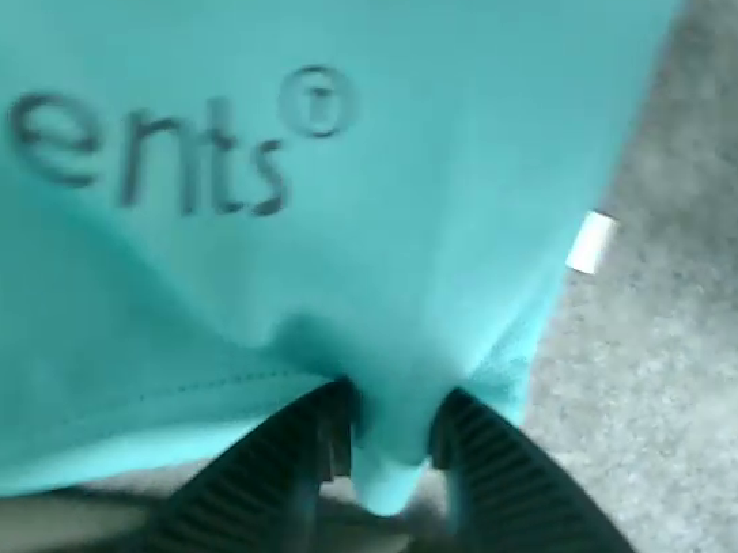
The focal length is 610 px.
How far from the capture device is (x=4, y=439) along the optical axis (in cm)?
10.8

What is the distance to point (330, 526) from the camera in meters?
0.139

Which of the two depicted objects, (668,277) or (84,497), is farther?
(668,277)

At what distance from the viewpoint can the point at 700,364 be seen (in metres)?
0.170

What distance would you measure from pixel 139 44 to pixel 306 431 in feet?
0.231

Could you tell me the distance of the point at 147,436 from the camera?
11.6 centimetres

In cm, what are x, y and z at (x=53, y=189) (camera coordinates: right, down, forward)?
(-5.0, -1.4, 10.1)

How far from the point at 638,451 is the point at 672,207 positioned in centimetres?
7.2

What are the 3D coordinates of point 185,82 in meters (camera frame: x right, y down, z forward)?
(-0.029, -0.031, 0.101)

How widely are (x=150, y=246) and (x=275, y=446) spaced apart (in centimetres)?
4.1

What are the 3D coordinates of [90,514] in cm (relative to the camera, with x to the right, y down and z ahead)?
(-5.4, 4.6, 11.9)

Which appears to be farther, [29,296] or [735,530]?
[735,530]

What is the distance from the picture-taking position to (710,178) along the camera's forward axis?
0.493ft

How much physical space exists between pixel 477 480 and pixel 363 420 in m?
0.040

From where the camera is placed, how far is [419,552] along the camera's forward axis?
16.1cm

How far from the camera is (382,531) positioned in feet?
0.489

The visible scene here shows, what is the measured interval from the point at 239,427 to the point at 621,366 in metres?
0.101

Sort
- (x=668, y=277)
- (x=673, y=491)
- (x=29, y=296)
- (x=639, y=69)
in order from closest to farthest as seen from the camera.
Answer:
1. (x=29, y=296)
2. (x=639, y=69)
3. (x=668, y=277)
4. (x=673, y=491)

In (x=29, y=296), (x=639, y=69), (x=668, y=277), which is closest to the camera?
(x=29, y=296)

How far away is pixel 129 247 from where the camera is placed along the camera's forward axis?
0.107m

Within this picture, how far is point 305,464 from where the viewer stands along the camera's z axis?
106 millimetres

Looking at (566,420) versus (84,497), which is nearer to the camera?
(84,497)

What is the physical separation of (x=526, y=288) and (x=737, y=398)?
94 mm
